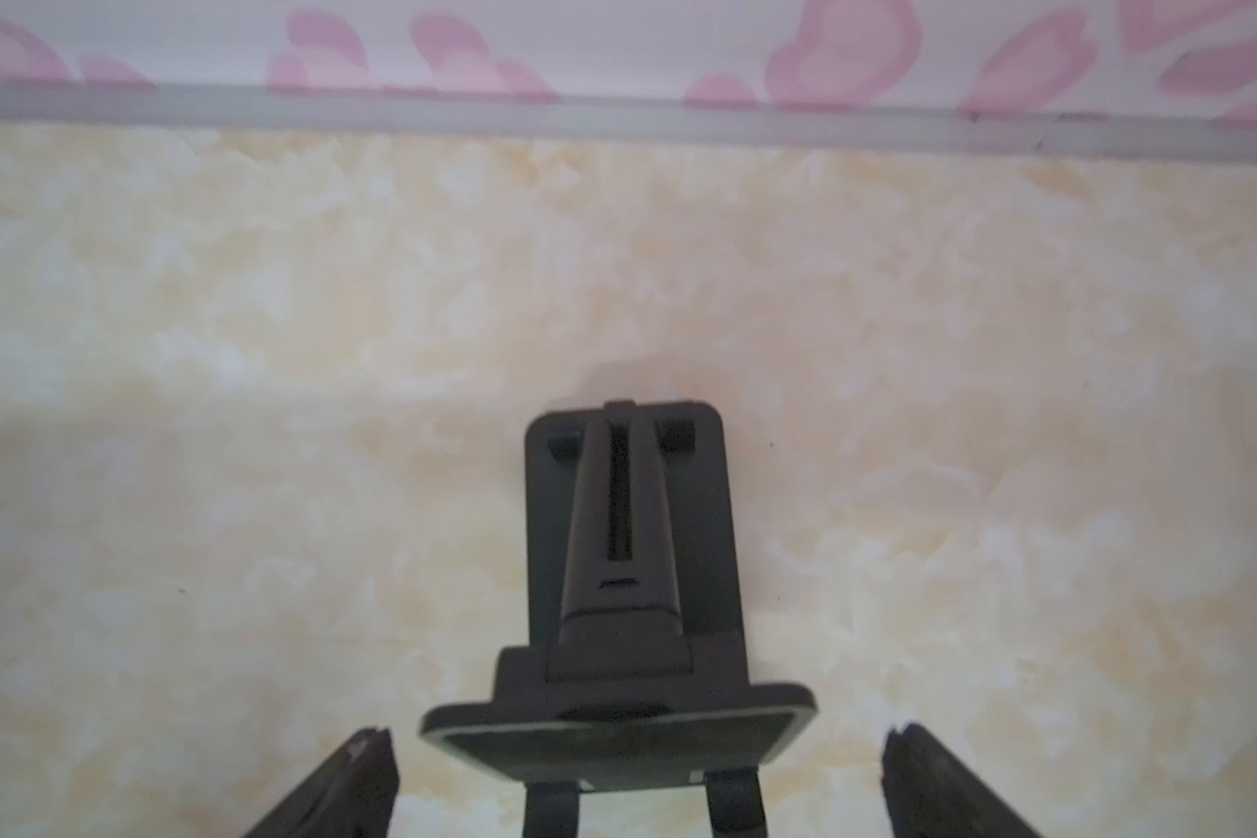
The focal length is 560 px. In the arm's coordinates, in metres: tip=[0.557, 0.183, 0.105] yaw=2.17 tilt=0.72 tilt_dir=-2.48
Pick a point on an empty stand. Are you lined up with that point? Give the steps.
Empty stand: pixel (623, 545)
Where the gripper would land if lowered straight down: (627, 761)
Gap right in the image ≈ -0.002 m
Gap up in the image ≈ 0.036 m
Image right, in the arm's axes = (cos(yaw), sin(yaw)) = (cos(2.17), sin(2.17)) = (-0.564, 0.826)
Image up, in the arm's axes = (-sin(yaw), cos(yaw)) = (-0.826, -0.564)
Move = gap right · image right + gap up · image up = -0.002 · (-0.564, 0.826) + 0.036 · (-0.826, -0.564) = (-0.029, -0.022) m
Target = tip + move = (0.557, 0.183) + (-0.029, -0.022) = (0.528, 0.161) m
Length of the move = √((-0.029)² + (-0.022)²) = 0.036 m
Lined up (within 0.02 m)? 0.036 ≥ 0.02, so no
